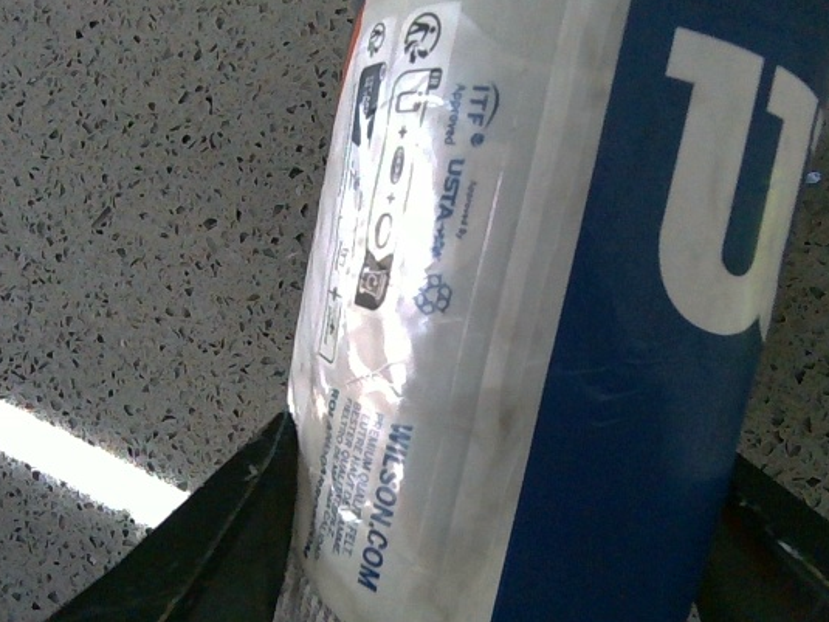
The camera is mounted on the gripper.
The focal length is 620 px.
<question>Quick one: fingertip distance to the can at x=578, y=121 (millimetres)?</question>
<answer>The fingertips are 54 mm from the can at x=578, y=121.</answer>
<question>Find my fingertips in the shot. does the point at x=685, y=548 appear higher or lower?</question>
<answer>The point at x=685, y=548 is lower in the shot.</answer>
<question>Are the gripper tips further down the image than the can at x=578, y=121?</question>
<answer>Yes.</answer>
